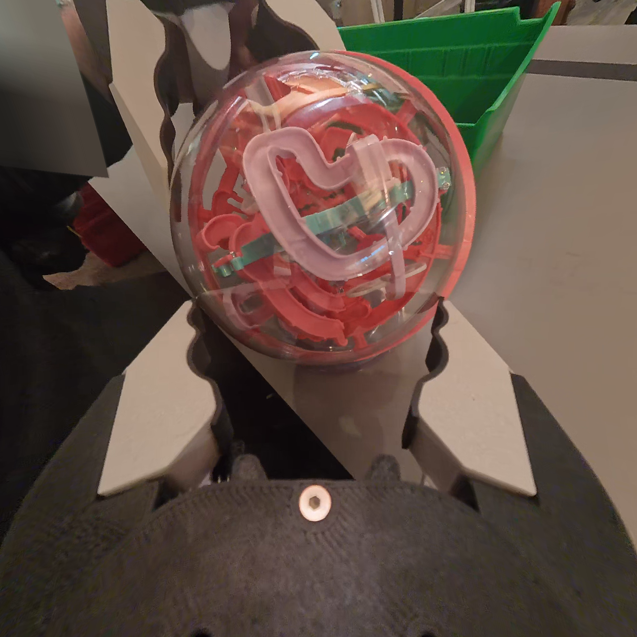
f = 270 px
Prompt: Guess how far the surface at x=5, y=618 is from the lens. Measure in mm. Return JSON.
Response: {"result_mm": 40}

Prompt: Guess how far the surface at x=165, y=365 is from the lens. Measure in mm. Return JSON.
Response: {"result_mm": 85}

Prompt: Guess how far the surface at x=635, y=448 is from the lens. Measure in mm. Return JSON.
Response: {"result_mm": 151}

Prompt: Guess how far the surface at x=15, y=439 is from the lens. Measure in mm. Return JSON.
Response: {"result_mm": 175}

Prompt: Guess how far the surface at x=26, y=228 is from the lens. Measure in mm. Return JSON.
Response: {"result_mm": 299}

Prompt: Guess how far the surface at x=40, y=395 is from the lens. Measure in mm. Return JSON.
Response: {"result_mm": 198}

